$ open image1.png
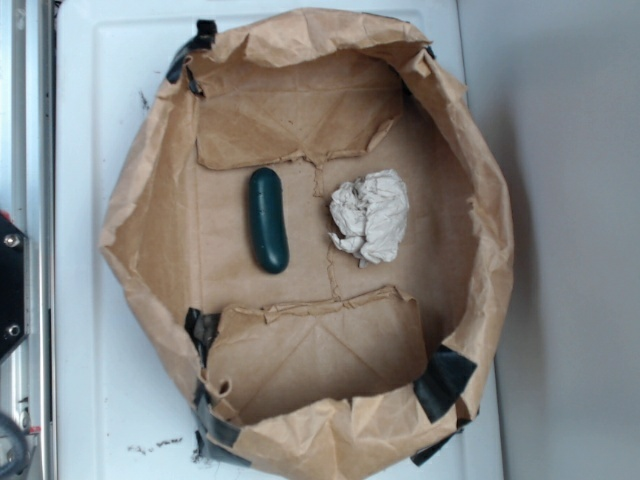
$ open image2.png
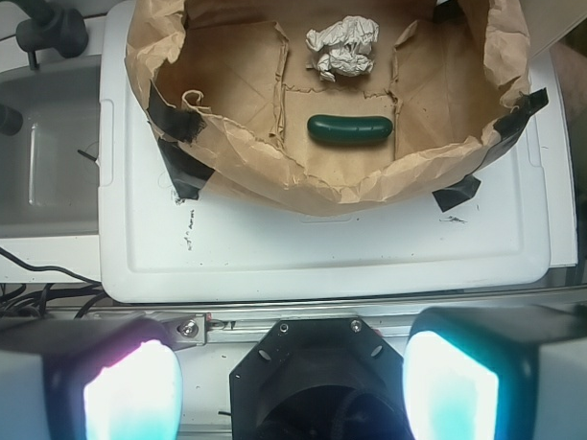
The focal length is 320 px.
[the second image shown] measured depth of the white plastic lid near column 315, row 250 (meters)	0.304
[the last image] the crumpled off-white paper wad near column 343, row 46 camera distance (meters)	0.278
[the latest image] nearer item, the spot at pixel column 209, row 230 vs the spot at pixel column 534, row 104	spot at pixel column 534, row 104
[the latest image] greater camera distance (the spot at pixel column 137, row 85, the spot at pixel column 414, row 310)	spot at pixel column 414, row 310
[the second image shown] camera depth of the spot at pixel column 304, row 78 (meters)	0.308
